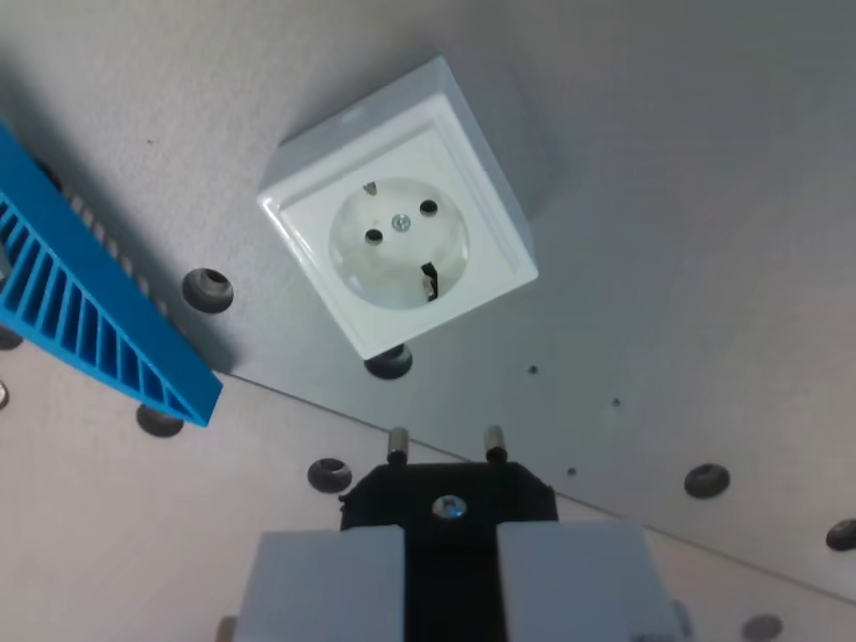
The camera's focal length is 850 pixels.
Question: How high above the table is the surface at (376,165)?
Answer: about 0.051 metres

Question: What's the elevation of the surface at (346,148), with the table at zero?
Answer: about 0.047 metres

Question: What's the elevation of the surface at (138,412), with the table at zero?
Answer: about 0.000 metres

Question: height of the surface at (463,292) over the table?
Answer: about 0.052 metres

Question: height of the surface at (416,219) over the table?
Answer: about 0.034 metres

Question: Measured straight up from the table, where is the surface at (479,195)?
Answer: about 0.049 metres

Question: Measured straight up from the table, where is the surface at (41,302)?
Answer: about 0.027 metres

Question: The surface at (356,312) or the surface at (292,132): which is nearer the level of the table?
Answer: the surface at (292,132)

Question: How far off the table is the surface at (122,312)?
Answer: about 0.027 metres

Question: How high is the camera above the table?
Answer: about 0.263 metres

